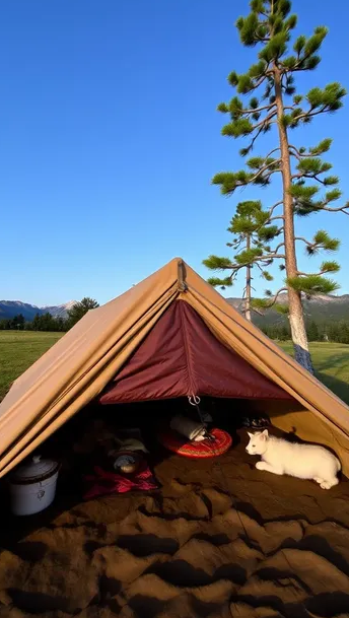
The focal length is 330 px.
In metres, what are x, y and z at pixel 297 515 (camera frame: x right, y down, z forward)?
(1.07, 1.79, 2.89)

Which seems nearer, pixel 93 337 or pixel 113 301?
pixel 93 337

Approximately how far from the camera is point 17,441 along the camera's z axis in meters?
2.37

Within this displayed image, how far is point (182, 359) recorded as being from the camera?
2.86m

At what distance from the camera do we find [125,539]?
256 centimetres

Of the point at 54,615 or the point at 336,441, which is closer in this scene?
the point at 54,615

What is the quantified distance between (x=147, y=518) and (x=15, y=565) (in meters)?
1.00

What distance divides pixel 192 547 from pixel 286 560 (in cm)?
66

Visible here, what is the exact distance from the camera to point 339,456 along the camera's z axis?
11.5 feet

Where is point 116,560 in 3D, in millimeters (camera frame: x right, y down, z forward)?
(-408, 1754, 2318)

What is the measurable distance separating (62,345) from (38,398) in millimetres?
3086

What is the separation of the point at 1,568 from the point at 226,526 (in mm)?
1674

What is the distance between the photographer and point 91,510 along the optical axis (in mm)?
2917

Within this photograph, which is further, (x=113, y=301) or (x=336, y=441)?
(x=113, y=301)

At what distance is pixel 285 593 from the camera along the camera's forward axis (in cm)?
206

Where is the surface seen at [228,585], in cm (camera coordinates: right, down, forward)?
(34, 173, 210)

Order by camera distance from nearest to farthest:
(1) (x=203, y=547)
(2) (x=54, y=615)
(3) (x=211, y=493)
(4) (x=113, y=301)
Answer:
1. (2) (x=54, y=615)
2. (1) (x=203, y=547)
3. (3) (x=211, y=493)
4. (4) (x=113, y=301)

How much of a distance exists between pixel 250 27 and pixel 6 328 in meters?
51.2

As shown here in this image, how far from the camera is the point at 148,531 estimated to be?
8.72 ft

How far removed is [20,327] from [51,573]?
5053 cm

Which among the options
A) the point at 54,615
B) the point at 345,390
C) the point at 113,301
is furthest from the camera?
the point at 345,390

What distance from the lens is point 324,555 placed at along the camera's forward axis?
94.4 inches

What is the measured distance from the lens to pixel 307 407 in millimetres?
2917
